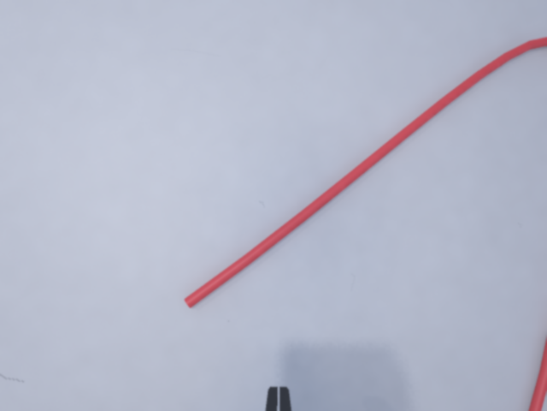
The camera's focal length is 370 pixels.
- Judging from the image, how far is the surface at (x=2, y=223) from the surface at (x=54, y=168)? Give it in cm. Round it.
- ~3 cm.
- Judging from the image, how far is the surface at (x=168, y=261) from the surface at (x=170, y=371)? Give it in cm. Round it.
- ~5 cm.
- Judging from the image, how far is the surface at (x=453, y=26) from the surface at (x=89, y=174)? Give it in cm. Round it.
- ~23 cm.
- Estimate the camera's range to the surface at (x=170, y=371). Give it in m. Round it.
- ~0.18 m.
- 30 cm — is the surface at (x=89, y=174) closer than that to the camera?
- Yep.
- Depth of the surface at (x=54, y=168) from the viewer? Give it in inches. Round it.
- ~7 in.
